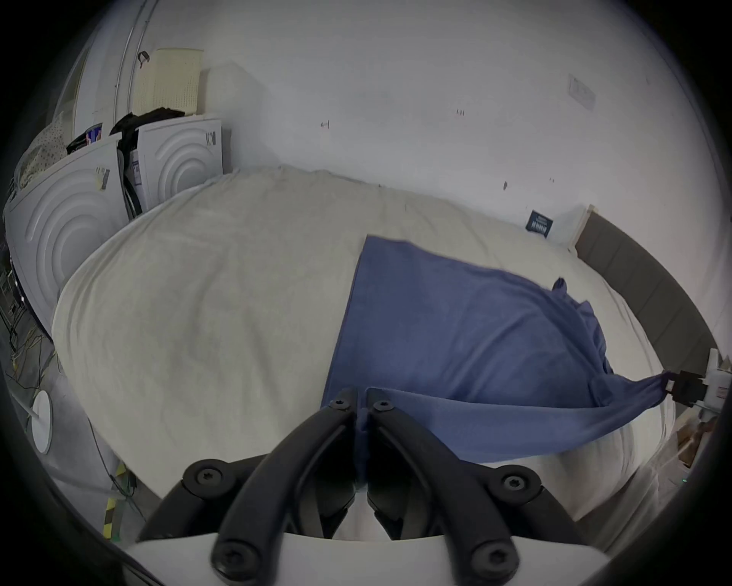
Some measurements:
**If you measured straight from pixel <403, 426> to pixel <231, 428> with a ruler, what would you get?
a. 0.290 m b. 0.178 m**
b

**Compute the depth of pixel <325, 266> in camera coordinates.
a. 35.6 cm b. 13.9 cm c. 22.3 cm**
a

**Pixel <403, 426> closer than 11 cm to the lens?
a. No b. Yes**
b

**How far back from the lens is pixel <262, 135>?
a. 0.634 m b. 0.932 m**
b

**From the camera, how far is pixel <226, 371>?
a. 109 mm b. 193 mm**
b

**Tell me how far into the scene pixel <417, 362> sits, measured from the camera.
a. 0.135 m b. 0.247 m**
b

